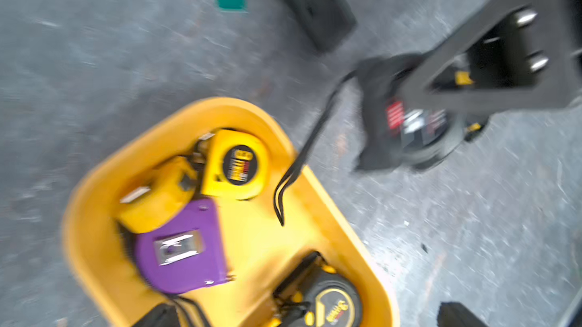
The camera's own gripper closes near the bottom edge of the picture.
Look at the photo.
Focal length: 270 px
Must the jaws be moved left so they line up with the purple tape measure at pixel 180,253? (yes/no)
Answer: Yes
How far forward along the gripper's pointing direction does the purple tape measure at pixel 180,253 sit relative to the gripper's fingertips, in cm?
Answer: 10.5cm
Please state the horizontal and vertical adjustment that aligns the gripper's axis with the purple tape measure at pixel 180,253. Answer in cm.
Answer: 9.8cm left, 6.8cm down
